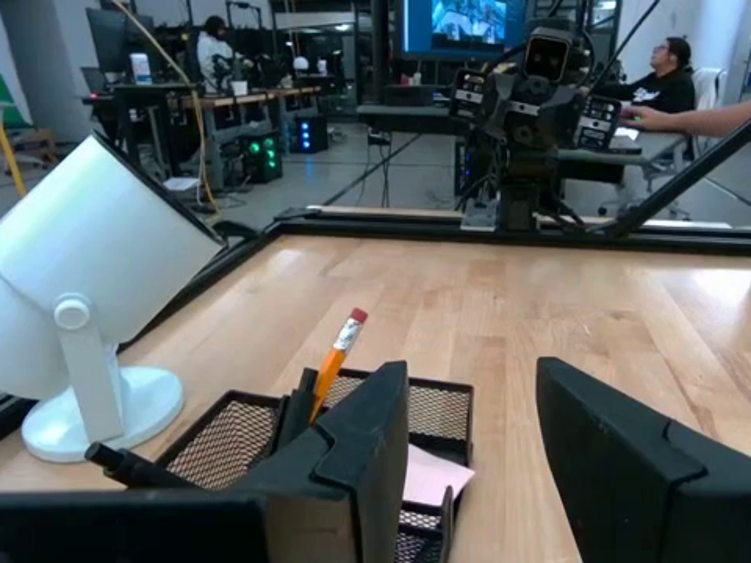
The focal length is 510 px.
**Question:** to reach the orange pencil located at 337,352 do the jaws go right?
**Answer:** No.

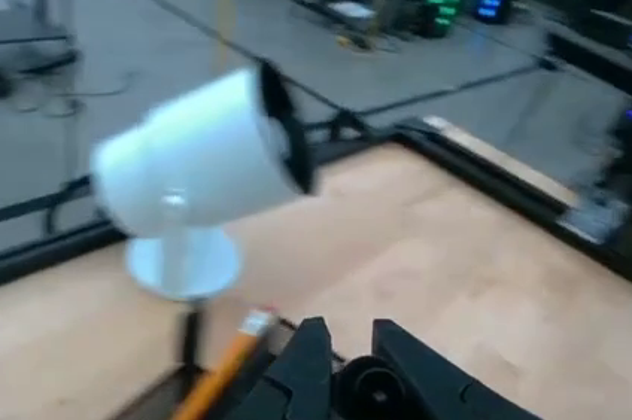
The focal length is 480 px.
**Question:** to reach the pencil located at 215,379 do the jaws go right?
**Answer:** No.

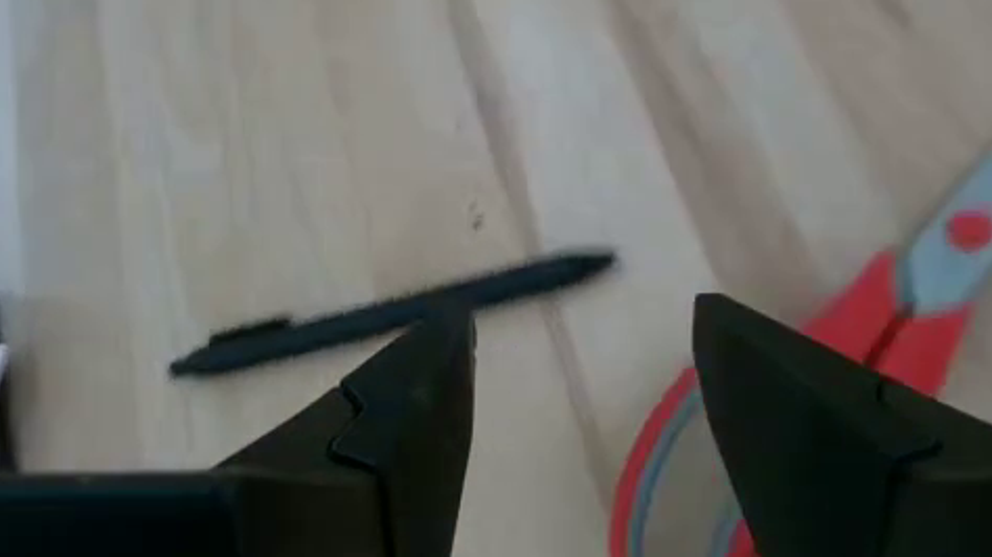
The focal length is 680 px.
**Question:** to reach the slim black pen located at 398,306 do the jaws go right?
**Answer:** No.

